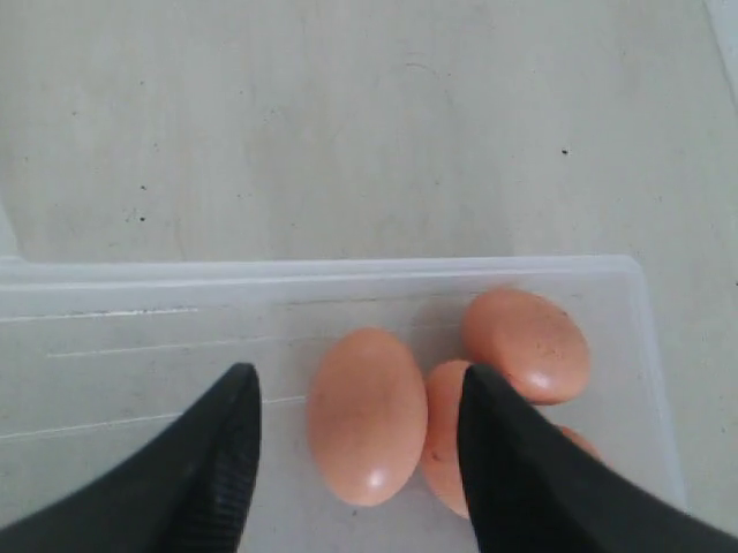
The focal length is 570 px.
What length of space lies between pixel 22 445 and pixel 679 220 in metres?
0.336

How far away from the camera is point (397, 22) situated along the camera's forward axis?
11.17 inches

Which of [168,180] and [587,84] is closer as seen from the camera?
[168,180]

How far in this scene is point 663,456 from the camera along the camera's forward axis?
28.5 centimetres

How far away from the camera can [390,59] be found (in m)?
0.277

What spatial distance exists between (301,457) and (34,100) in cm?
16.4

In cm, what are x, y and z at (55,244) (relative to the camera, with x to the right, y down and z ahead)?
(-10.8, -0.2, 20.0)

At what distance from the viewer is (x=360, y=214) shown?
0.822 ft

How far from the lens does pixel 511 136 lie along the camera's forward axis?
0.296 meters

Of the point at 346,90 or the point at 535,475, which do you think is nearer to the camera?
the point at 535,475

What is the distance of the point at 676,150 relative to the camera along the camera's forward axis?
344mm

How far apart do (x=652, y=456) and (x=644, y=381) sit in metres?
0.036

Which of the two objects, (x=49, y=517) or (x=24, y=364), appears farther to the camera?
(x=24, y=364)

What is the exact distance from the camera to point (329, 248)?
24.1cm

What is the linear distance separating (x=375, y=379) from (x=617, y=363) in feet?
0.529

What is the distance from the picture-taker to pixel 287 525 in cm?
20.8

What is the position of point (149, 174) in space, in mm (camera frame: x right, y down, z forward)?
(-83, -29, 218)

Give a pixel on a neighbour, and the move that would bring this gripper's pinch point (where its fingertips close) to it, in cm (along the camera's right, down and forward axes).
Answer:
(525, 343), offset (6.0, 0.3, 9.4)
